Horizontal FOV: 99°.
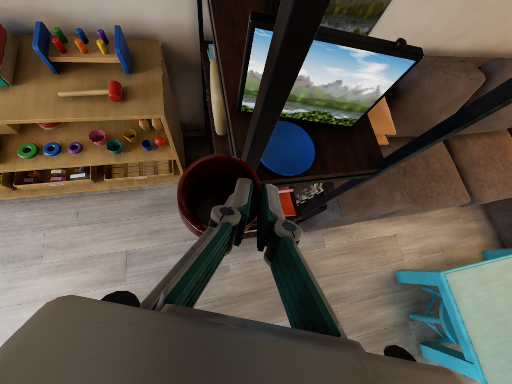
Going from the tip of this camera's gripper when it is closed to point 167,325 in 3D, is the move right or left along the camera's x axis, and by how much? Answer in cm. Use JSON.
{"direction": "left", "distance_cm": 1.7}

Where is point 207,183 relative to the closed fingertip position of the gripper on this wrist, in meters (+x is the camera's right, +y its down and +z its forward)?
(-0.048, -0.017, 0.050)

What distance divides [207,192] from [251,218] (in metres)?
0.078

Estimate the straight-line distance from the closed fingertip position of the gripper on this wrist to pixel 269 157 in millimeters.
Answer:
188

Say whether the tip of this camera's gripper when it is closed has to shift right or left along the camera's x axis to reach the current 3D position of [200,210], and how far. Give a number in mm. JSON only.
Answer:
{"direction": "left", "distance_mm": 54}

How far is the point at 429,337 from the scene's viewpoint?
4.951ft

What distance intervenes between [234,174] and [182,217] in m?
0.063

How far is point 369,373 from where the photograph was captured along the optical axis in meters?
0.047

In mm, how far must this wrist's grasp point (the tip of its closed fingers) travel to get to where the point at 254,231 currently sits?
1022

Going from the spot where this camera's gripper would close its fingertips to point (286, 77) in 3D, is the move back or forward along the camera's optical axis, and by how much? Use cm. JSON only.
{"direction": "back", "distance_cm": 3.2}

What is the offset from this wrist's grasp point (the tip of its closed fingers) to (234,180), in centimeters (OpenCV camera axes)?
(-2.1, -2.0, 5.1)

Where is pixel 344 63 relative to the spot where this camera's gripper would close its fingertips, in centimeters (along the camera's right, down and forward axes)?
(11.0, -16.7, 10.0)

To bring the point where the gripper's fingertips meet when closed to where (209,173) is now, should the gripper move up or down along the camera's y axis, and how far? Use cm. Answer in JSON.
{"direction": "up", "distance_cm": 2.6}

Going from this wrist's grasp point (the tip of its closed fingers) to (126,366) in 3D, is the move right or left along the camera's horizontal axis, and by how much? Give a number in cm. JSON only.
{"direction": "left", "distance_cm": 2.1}

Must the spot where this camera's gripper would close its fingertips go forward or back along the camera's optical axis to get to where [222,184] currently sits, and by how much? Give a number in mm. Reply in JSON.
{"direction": "forward", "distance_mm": 55}

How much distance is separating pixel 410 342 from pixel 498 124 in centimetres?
156.9

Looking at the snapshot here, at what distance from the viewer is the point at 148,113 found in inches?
32.40

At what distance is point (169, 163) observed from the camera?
58.56 inches

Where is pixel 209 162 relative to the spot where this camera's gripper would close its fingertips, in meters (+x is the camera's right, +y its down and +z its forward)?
(-0.037, -0.033, 0.009)

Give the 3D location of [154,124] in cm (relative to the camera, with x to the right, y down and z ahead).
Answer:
(-51.9, -34.5, 113.4)
